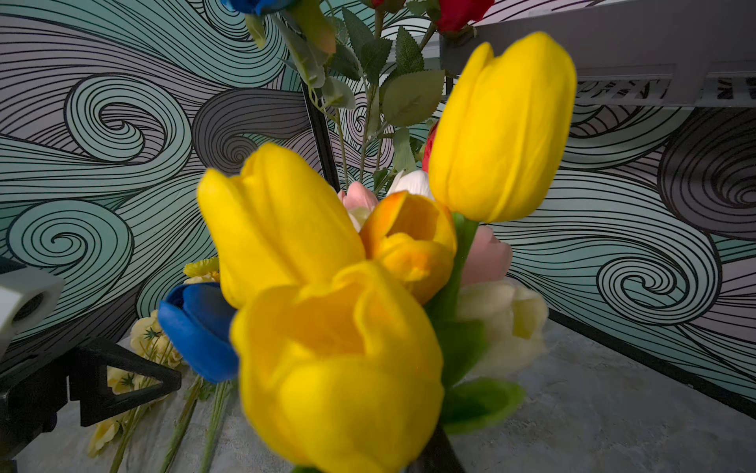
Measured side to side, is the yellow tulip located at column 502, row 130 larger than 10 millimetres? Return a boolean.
true
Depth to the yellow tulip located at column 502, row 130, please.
6.0 centimetres
